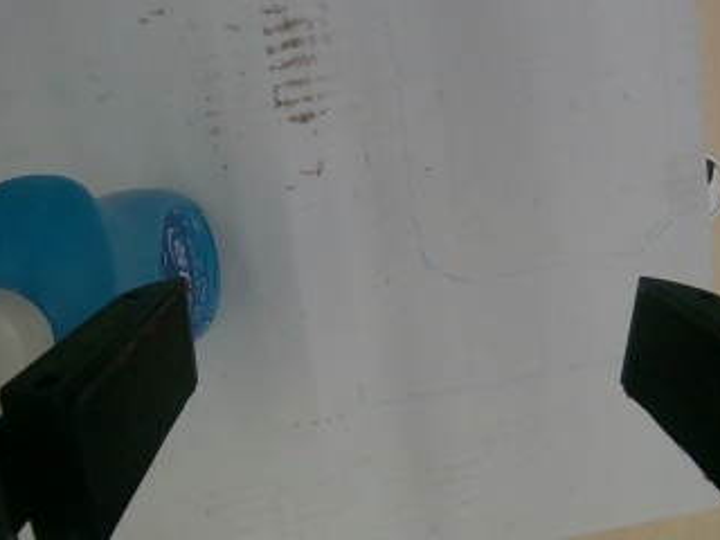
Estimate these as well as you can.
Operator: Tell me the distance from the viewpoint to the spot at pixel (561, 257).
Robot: roughly 32.5 cm
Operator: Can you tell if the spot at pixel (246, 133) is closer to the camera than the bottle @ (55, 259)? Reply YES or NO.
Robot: NO
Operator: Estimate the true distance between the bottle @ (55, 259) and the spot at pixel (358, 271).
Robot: roughly 19.4 cm
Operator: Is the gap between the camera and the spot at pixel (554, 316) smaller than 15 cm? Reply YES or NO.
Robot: NO
